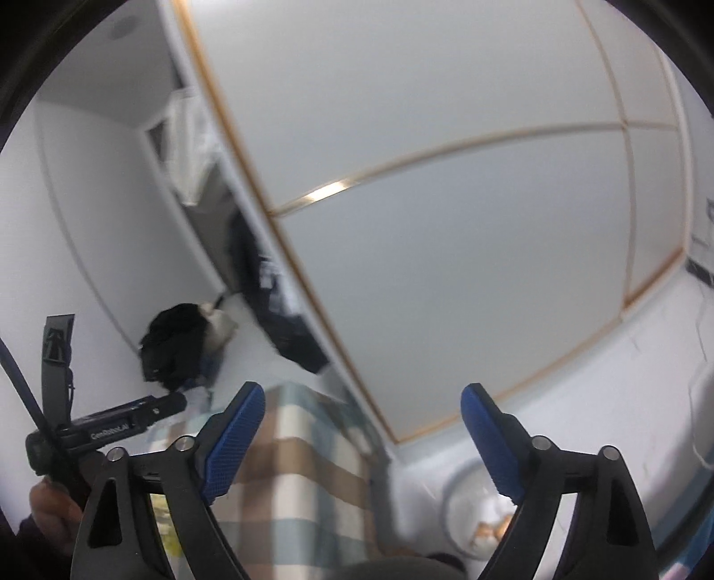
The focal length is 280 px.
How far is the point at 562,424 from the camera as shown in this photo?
0.540 metres

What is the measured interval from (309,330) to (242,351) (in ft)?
3.880

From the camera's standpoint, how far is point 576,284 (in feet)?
1.493

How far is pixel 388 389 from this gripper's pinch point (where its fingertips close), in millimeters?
381

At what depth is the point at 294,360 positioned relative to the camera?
1.979ft

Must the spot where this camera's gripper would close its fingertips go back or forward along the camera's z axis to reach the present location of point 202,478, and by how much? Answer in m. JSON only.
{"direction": "back", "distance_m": 0.070}

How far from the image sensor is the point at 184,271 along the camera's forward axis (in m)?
1.982

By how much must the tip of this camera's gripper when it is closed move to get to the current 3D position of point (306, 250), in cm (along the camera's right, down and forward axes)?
(-7.7, -11.2, 21.5)

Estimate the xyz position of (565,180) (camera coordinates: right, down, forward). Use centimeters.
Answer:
(34.5, -22.2, 34.4)

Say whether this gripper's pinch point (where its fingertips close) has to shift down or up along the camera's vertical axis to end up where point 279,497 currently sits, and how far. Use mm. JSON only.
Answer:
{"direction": "down", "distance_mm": 201}

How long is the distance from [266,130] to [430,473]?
30.45 inches

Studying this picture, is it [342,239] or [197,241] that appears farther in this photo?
[197,241]

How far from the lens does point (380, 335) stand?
0.429 m

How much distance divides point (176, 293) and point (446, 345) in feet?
6.797

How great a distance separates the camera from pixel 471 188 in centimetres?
33.7

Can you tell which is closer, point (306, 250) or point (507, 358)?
point (306, 250)

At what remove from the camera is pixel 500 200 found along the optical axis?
35.0cm

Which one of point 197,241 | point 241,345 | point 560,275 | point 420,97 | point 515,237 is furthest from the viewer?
point 197,241

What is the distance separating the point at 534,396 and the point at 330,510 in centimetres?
60.1

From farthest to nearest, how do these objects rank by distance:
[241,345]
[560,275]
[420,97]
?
1. [241,345]
2. [560,275]
3. [420,97]

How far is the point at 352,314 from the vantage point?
402 millimetres

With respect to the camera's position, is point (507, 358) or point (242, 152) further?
point (507, 358)

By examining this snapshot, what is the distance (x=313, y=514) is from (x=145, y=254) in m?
2.053

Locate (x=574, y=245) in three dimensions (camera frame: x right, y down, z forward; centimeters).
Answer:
(40.3, -12.3, 40.9)

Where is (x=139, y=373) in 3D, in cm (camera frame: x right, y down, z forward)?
(-125.8, 36.1, 111.5)

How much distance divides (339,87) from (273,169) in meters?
0.131

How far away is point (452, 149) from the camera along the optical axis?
1.007 ft
